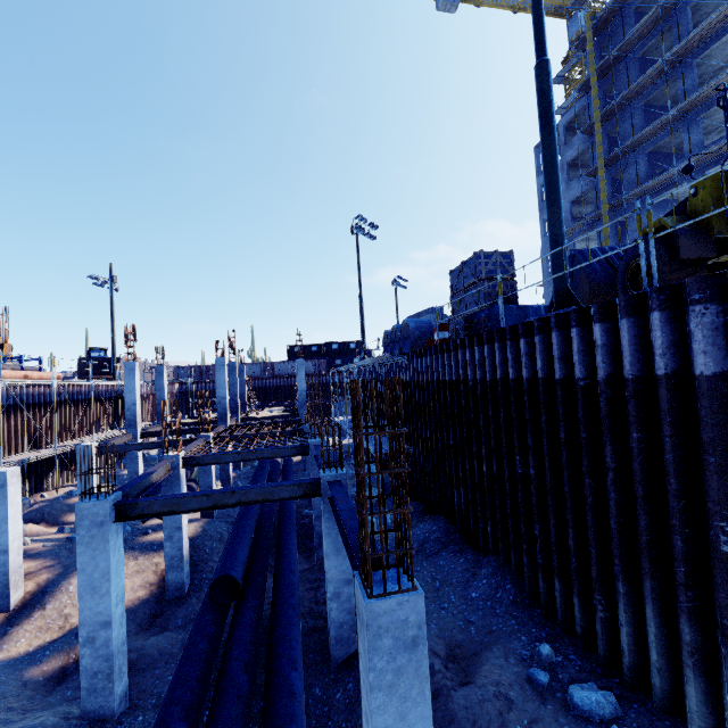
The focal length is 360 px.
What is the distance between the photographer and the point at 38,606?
37.5ft

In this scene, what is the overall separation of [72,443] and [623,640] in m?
29.0

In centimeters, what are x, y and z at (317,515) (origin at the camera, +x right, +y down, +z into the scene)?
(-168, 552, 1324)

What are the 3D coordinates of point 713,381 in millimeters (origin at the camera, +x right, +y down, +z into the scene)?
(4294, 216, 4469)

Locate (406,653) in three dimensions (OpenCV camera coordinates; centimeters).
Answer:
(42, 286, 359)

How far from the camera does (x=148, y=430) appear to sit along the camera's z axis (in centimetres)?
2361

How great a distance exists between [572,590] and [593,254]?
9.92 metres

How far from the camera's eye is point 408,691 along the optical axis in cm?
358

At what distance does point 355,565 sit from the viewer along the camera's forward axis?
17.2 feet

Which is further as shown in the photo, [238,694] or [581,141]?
[581,141]

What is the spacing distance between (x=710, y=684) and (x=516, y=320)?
8420mm

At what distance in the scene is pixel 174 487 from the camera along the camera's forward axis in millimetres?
12344

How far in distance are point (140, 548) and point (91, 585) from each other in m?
8.02

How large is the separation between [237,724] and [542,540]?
6361 mm

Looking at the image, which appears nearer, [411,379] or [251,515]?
[251,515]

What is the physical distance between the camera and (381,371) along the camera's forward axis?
65.7ft

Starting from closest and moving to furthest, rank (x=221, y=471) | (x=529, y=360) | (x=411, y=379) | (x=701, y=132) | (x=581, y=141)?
(x=529, y=360), (x=411, y=379), (x=221, y=471), (x=701, y=132), (x=581, y=141)

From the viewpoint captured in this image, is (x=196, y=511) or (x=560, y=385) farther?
(x=196, y=511)

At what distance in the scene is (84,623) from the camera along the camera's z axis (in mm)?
7344

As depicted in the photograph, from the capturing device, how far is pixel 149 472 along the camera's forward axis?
34.4 feet

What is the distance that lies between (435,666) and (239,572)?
15.7 ft

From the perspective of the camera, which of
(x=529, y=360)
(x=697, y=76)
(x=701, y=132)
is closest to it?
(x=529, y=360)

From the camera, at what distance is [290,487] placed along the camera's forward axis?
8.55 m
